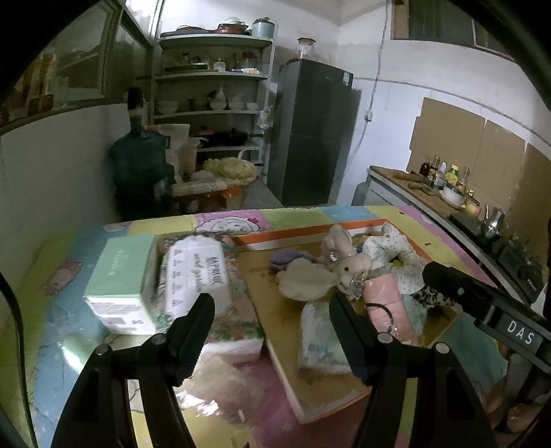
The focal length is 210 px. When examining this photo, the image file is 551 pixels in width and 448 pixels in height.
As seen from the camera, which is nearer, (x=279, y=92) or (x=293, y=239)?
(x=293, y=239)

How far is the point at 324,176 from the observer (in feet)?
6.841

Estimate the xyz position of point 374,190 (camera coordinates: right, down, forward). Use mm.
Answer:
(612, -306, 1159)

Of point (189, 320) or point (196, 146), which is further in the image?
point (196, 146)

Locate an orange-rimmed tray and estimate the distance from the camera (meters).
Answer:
[297,237], 0.312 meters

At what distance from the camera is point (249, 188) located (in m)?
1.178

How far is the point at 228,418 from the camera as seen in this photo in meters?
0.099

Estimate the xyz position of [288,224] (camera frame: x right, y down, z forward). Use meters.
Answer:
(0.027, -0.029, 0.376)

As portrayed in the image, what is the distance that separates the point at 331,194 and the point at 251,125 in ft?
3.809

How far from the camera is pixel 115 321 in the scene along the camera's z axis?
0.488 feet

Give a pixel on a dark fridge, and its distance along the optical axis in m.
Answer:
[317,131], 1.722 m

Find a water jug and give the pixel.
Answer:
(138, 161)

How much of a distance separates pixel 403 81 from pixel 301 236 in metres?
1.863

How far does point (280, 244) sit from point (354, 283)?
0.419 feet

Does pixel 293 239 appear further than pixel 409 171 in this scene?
No

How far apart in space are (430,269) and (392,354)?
9.7cm

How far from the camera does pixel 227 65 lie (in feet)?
4.728

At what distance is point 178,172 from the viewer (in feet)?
3.811

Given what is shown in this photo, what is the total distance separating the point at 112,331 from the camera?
15.7 cm

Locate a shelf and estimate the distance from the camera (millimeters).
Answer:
[212, 103], 1442 millimeters

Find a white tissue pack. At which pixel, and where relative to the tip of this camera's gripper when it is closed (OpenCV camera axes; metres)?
(198,272), offset (-0.067, -0.006, 0.050)

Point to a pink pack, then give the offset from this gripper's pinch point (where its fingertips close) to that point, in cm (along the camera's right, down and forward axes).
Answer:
[382,300], offset (11.2, 2.6, 5.9)

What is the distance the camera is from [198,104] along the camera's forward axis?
146.2cm
